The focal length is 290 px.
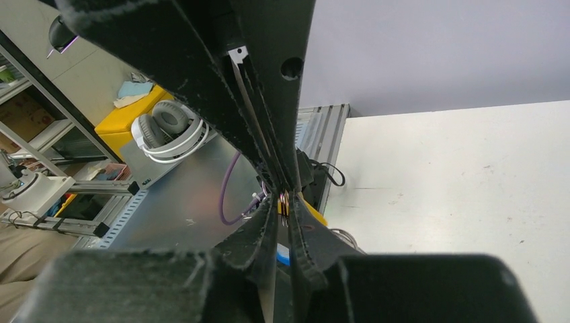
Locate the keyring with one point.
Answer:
(284, 204)

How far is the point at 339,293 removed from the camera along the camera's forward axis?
0.031 metres

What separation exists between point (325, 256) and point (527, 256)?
0.416m

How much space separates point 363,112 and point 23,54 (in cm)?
241.9

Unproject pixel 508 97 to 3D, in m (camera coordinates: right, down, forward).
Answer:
(0.454, -0.136, 0.585)

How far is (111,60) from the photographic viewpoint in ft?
7.975

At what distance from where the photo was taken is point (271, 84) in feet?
0.302

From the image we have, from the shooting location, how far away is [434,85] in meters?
0.614

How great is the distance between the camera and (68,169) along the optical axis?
9.106ft

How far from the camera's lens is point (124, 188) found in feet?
2.422

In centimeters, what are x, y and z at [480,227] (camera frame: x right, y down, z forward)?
(27.1, 8.9, 39.9)

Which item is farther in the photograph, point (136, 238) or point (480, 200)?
point (136, 238)

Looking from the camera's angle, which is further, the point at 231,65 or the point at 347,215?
the point at 347,215

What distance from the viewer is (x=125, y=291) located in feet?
0.100

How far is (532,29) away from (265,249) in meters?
0.649

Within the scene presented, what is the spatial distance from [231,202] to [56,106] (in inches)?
91.67

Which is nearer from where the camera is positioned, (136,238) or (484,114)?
(484,114)

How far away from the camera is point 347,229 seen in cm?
46.6
